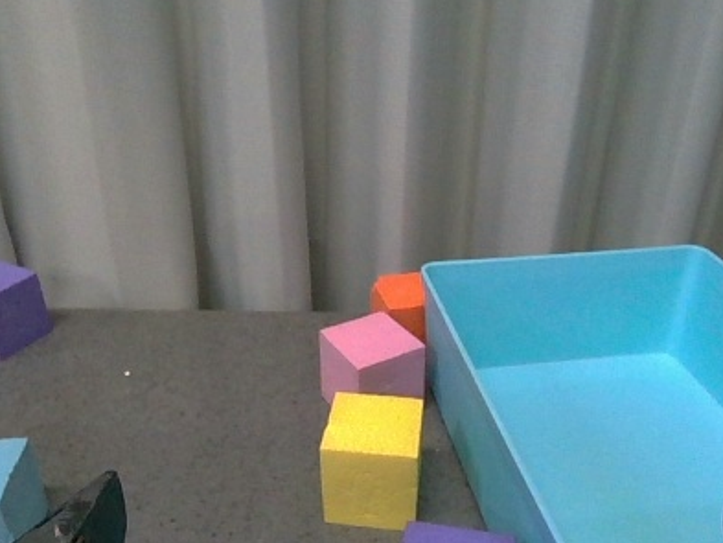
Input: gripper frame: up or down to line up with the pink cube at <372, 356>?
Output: Down.
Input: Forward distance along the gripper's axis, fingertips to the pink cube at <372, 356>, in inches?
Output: Approx. 14.4 in.
